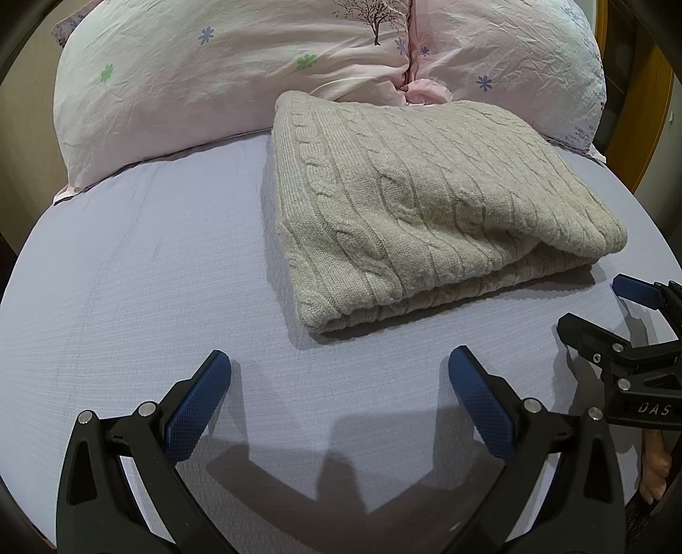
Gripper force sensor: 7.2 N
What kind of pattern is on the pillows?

Small flowers and a bare tree

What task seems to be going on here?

Folding or handling laundry on a bed

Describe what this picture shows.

A folded beige knit garment or blanket lies on a pale bed in front of floral pillows, with black gripper jaws with blue pads in the foreground and part of another gripper and some fingers at the right.

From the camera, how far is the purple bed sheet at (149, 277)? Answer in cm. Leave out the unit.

14.6

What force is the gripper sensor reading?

The gripper force sensor reads 7.2 N.

